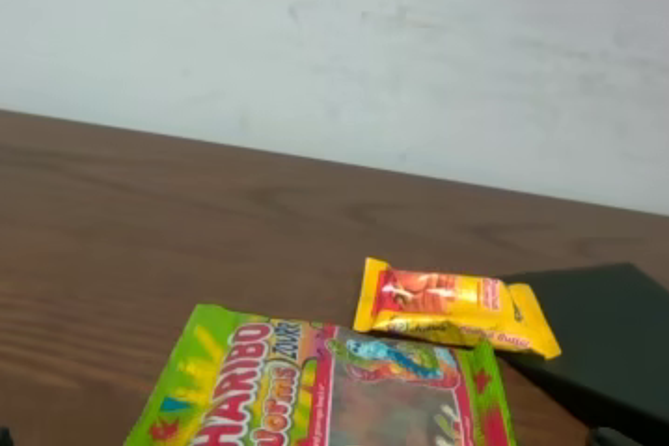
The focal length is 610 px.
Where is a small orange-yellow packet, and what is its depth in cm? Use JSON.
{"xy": [463, 310], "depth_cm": 37.8}
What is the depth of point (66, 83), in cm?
59.6
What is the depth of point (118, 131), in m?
0.60
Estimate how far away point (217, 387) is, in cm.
31.3
